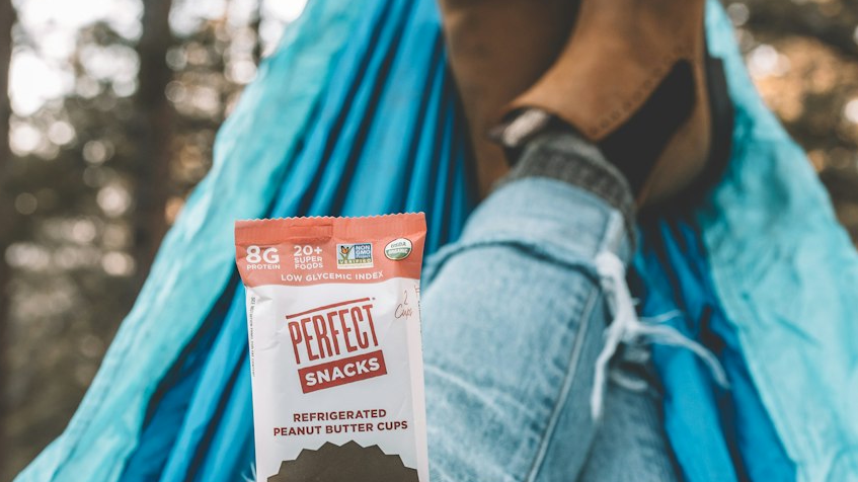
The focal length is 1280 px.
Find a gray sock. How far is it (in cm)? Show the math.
Location: (574, 166)
Endpoints: (526, 142), (633, 197)
Size in the image = √((633 - 526)² + (197 - 142)²) = 120 px
Actual size ≈ 6.5 cm
Depth = focal length · actual size / size in the image = 1280 · 6.5 / 120 = 69.3 cm
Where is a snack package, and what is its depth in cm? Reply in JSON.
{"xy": [338, 415], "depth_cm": 39.0}
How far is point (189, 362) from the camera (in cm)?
63.0
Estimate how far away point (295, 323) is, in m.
0.393
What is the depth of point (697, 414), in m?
0.652
